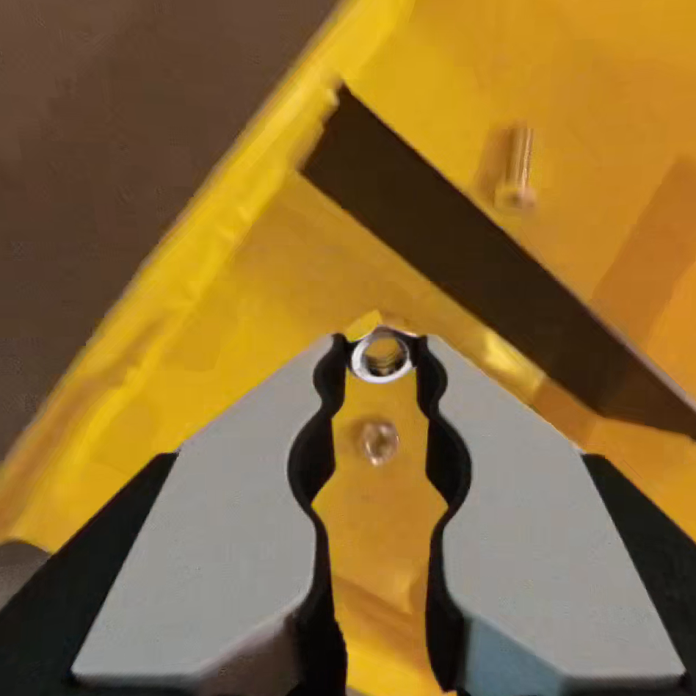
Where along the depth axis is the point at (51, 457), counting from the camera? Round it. About 15 centimeters
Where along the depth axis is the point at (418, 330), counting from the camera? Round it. About 25 centimeters
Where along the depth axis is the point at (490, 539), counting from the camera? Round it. About 8 centimeters
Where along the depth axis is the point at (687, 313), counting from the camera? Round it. About 28 centimeters
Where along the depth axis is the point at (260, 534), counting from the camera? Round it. About 8 centimeters
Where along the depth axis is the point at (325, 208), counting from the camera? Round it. About 24 centimeters
